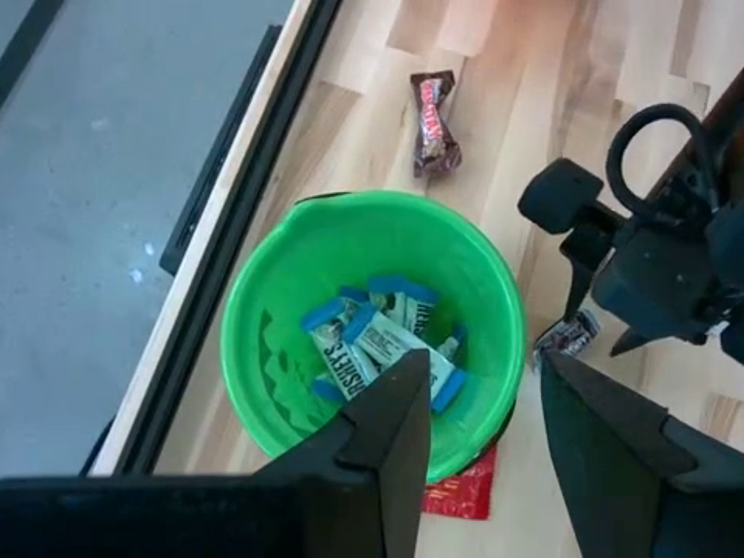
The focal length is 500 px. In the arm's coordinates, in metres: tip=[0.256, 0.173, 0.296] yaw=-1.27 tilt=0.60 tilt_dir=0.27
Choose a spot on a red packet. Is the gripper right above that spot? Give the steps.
Red packet: pixel (458, 496)
Spot straight below the gripper: (454, 400)
Error right in the image ≈ 0.004 m
Error up in the image ≈ -0.070 m
Image right, in the arm's axes = (cos(yaw), sin(yaw)) = (cos(-1.27), sin(-1.27)) = (0.296, -0.955)
Image up, in the arm's axes = (-sin(yaw), cos(yaw)) = (0.955, 0.296)
Move = error right · image right + error up · image up = 0.004 · (0.296, -0.955) + (-0.070) · (0.955, 0.296) = (-0.066, -0.025) m
Target = tip + move = (0.256, 0.173) + (-0.066, -0.025) = (0.190, 0.148) m
Length of the move = √((-0.066)² + (-0.025)²) = 0.071 m
Lined up (within 0.02 m)? 0.071 ≥ 0.02, so no
